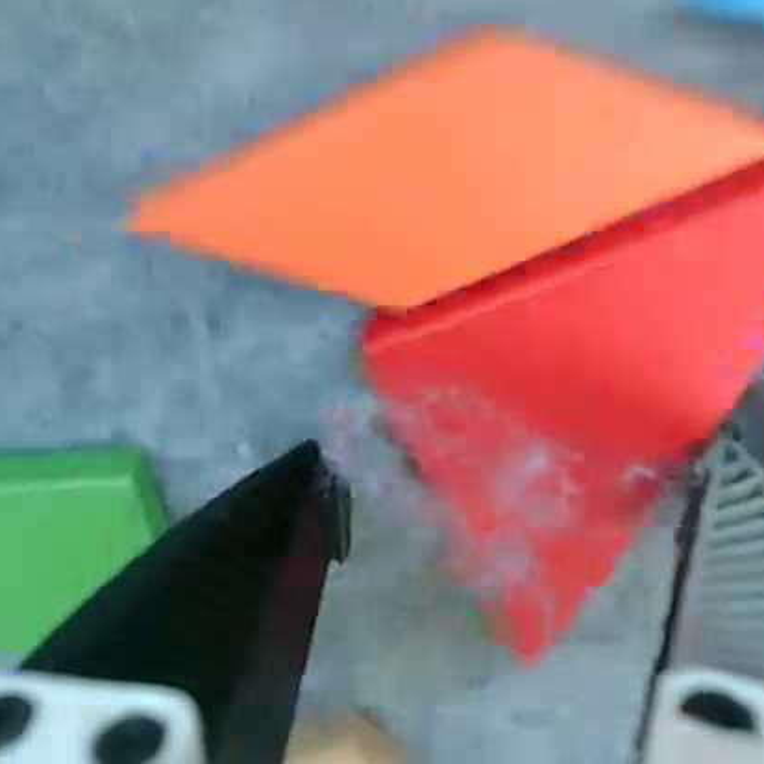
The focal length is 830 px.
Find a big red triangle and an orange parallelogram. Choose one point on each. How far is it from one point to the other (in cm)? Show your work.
Big red triangle: pixel (618, 365), depth: about 10.6 cm
Orange parallelogram: pixel (472, 165), depth: about 8.8 cm
Gap across the image: about 3.0 cm
Depth gap = 10.6 - 8.8 = 1.8 cm
Total distance = sqrt(gap across the image^2 + depth gap^2) = sqrt(3.0^2 + 1.8^2) = 3.5 cm
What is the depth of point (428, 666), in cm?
14.3
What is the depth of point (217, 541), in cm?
10.2
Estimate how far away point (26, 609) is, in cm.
12.1
